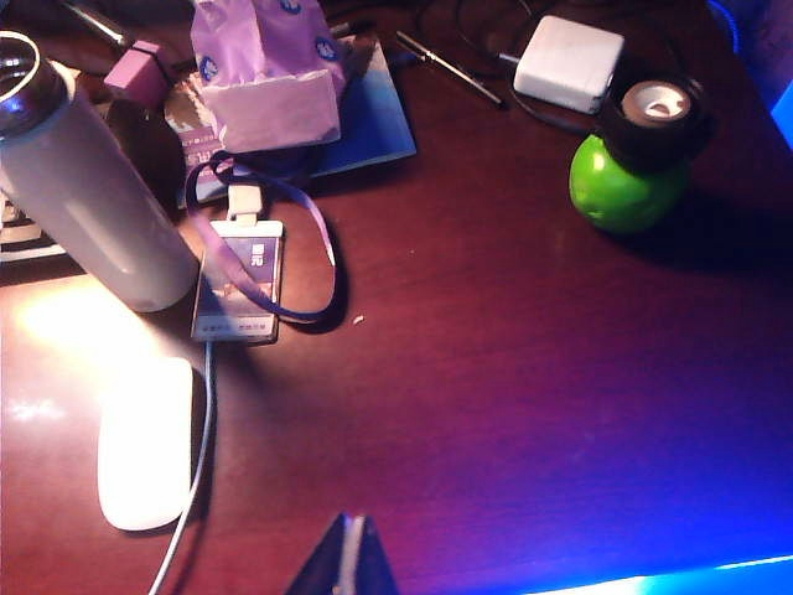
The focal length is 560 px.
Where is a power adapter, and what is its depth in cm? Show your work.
Position in the image: (566, 62)
Edges: (554, 104), (580, 24)
Apparent span = √((580 - 554)² + (104 - 24)²) = 84 px
True span ≈ 8.0 cm
Depth = focal length · true span / apparent span = 560 · 8.0 / 84 = 53.3 cm
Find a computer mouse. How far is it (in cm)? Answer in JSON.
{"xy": [144, 443], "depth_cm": 36.8}
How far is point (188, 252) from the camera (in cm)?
42.9
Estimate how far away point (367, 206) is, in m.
0.469
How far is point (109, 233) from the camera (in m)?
0.345
